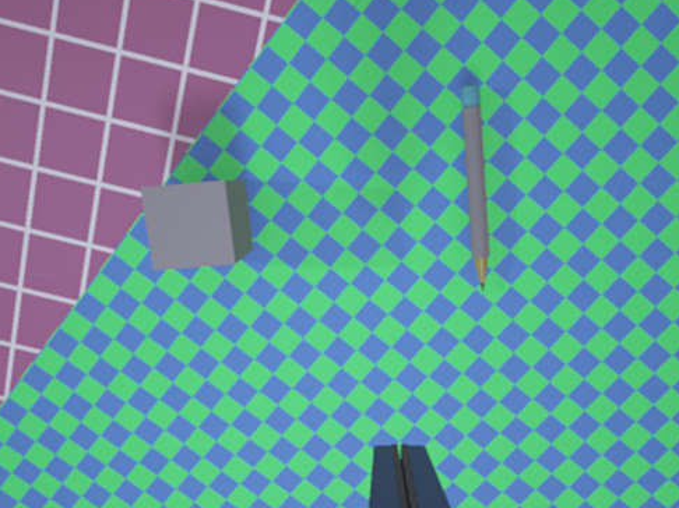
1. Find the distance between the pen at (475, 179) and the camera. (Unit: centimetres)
20.8 cm.
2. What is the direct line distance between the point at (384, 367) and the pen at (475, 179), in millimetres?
106 mm.
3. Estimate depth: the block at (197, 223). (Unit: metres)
0.189 m.
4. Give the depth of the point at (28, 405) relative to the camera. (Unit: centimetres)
24.5 cm.
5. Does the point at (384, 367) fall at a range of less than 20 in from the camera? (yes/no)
Yes.
